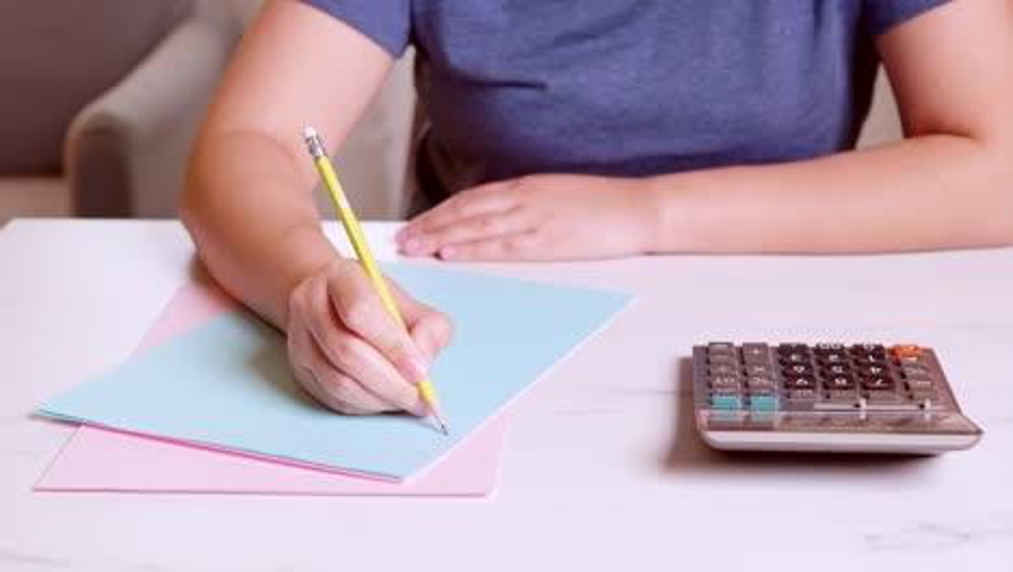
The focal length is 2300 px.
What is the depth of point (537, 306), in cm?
130.7
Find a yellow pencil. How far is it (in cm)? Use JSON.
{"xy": [364, 254], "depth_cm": 117.9}
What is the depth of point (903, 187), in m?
1.435
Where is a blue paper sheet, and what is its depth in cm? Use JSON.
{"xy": [291, 425], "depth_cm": 113.9}
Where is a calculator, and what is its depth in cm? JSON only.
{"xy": [827, 399], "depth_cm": 111.8}
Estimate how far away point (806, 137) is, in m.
1.652
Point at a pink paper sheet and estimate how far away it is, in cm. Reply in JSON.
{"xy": [234, 469], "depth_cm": 109.8}
